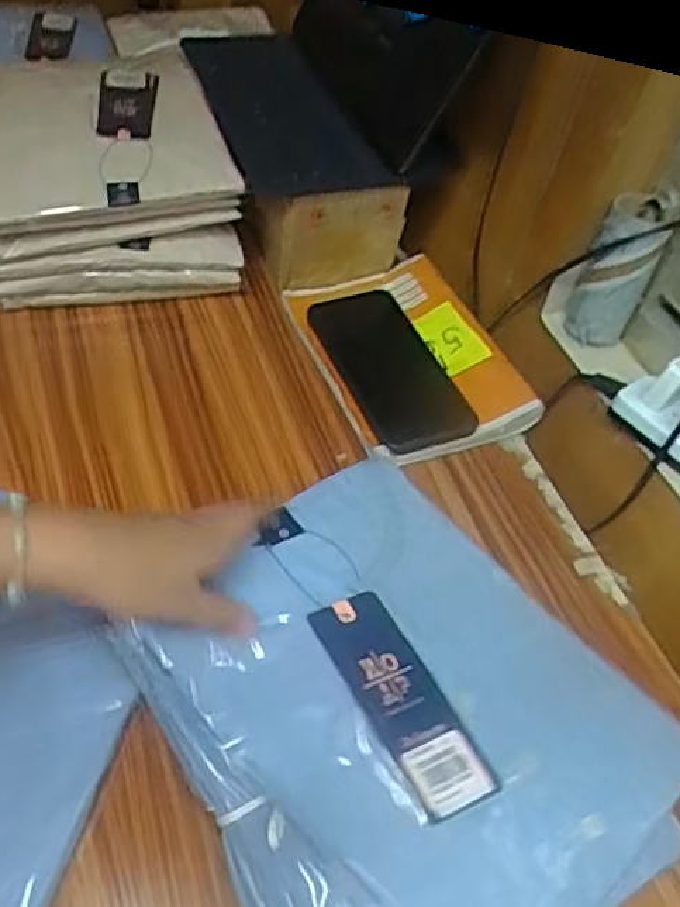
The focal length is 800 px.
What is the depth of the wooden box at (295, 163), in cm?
74.9
